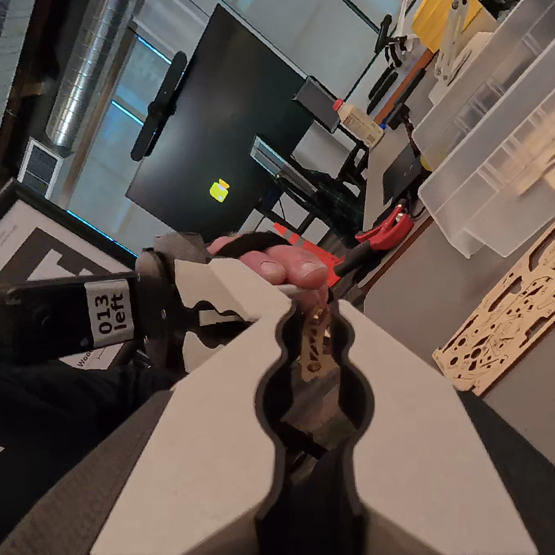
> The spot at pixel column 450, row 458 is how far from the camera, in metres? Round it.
0.07
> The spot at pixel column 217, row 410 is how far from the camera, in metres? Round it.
0.09
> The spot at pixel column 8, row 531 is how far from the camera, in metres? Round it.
0.26
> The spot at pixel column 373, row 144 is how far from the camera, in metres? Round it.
1.54
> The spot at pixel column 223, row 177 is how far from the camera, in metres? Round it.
3.92
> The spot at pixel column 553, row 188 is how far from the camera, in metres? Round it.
0.35
